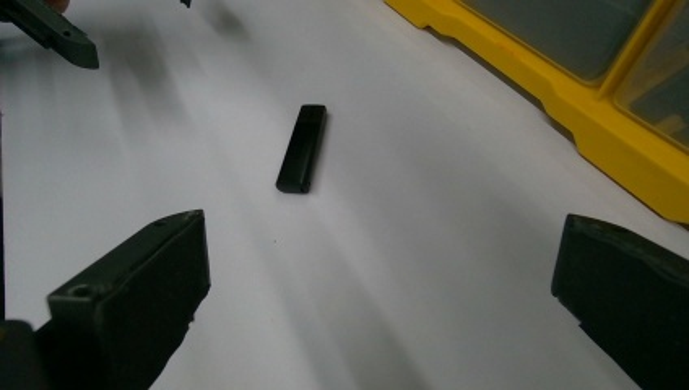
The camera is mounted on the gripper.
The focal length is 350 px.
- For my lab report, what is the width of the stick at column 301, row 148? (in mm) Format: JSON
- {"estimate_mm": 18}
